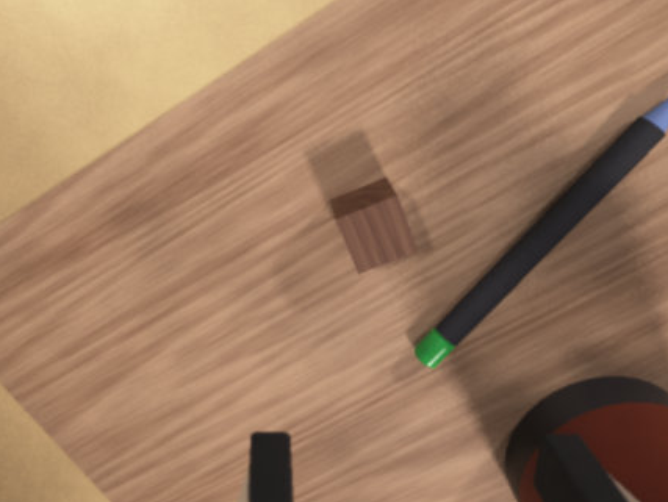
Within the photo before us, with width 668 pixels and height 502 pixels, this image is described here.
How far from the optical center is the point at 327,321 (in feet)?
0.693

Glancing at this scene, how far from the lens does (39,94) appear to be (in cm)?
17.4

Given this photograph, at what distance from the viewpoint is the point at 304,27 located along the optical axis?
0.174 meters

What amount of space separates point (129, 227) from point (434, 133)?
9.9 cm

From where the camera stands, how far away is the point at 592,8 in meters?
0.180

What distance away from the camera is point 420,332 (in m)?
0.216

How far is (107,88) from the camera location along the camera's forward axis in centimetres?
17.5

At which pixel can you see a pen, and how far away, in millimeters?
[551, 229], 196 millimeters

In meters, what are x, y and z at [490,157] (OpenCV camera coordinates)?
(0.047, -0.029, 0.194)

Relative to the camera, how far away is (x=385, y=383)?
22.3 cm

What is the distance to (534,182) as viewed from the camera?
19.8 cm

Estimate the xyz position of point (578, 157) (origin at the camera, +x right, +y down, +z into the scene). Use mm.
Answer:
(74, -29, 196)

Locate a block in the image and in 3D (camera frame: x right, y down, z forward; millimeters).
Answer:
[373, 225], at (11, -7, 179)

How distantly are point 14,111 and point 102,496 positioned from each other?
0.485ft
